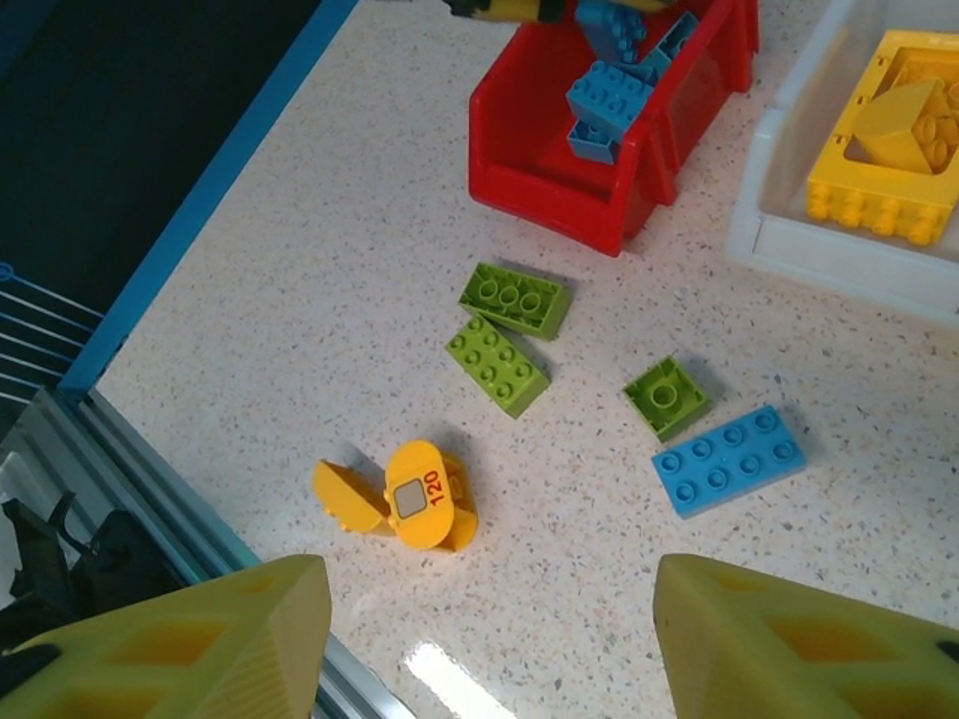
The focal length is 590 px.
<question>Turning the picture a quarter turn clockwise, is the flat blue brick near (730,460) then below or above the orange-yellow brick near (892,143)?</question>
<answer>Above</answer>
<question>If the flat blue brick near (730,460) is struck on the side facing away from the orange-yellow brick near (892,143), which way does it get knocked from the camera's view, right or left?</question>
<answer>Right</answer>
